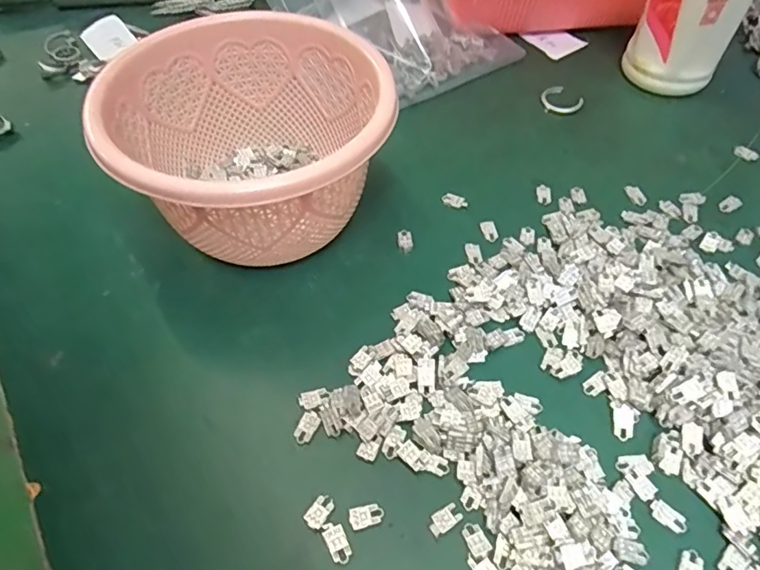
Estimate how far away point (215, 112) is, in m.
0.254
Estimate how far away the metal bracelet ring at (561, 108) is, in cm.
40.4
